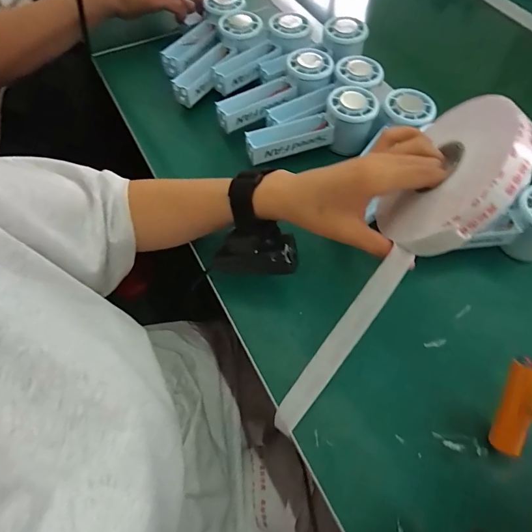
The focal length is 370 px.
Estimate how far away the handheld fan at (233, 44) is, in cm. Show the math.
Edge pixels: (175, 96), (258, 15)
Physical span ≈ 14.9 cm
Span in the image = sqrt((258 - 175)^2 + (96 - 15)^2) = 116 px
Distance from the camera = focal length * physical span / span in the image = 370 * 14.9 / 116 = 47.5 cm
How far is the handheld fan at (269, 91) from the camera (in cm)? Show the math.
Edge pixels: (218, 117), (331, 57)
Physical span ≈ 15.2 cm
Span in the image = sqrt((331 - 218)^2 + (117 - 57)^2) = 128 px
Distance from the camera = focal length * physical span / span in the image = 370 * 15.2 / 128 = 43.9 cm
